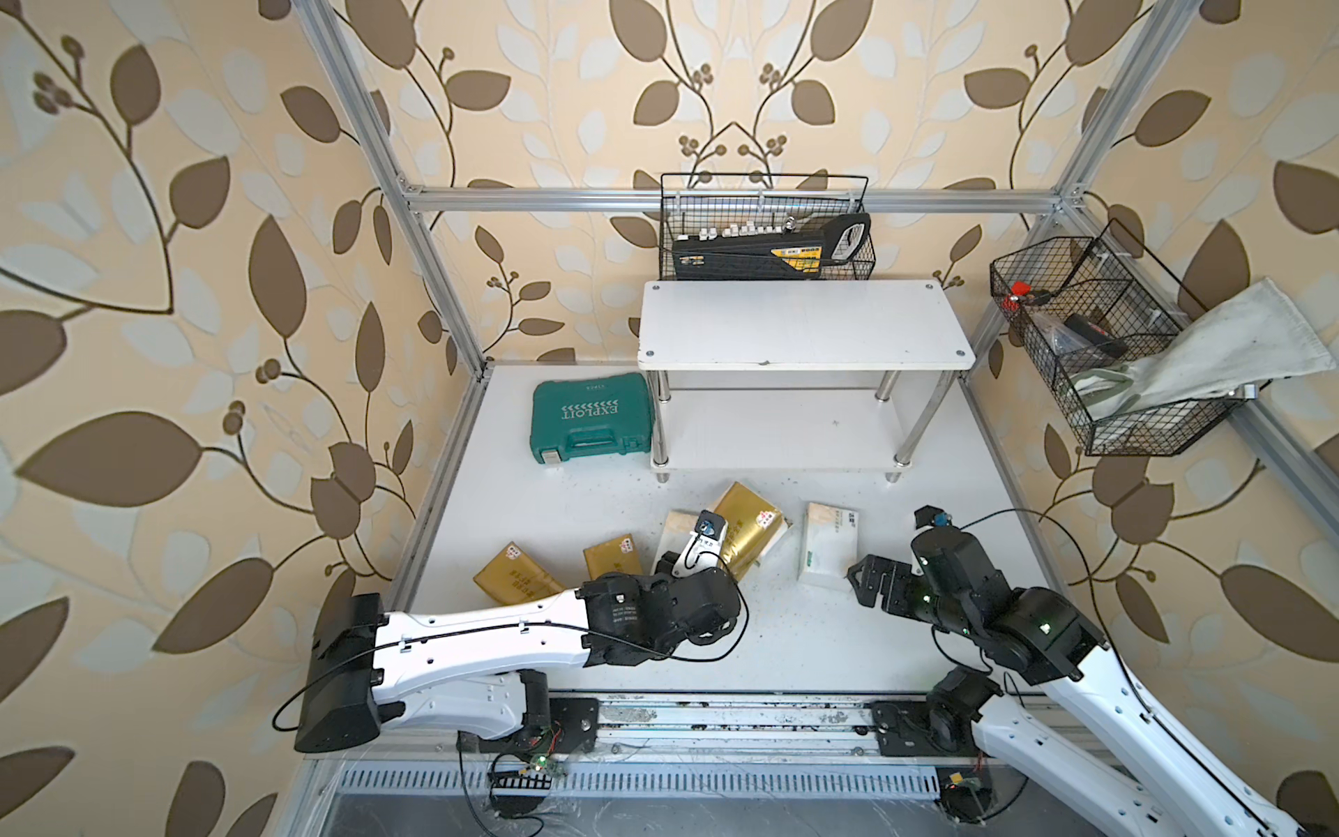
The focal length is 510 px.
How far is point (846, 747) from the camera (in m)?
0.74
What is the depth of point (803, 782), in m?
0.71
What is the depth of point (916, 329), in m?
0.80
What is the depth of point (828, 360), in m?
0.76
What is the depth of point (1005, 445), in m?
1.14
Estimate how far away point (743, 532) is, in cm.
72.5
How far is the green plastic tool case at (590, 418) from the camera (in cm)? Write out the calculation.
Edge pixels: (586, 378), (593, 458)
Real span ≈ 18.0 cm
Span in pixels = √((593 - 586)² + (458 - 378)²) = 80 px
Depth = focal length · real span / span in pixels = 510 · 18.0 / 80 = 114.8 cm
